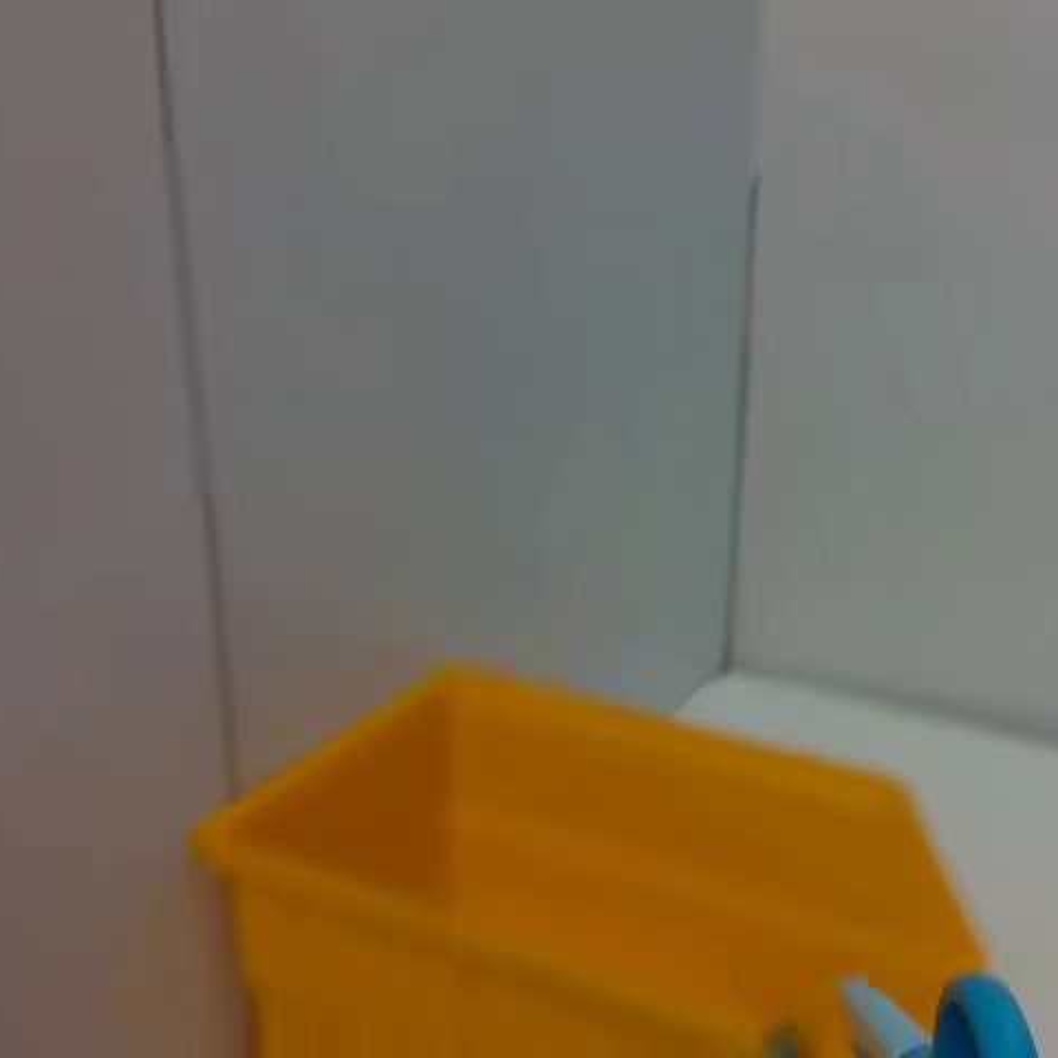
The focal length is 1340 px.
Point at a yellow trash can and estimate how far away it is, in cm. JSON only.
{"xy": [569, 884], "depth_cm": 51.3}
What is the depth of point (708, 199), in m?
0.66
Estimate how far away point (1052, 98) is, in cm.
63.3
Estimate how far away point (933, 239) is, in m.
0.68
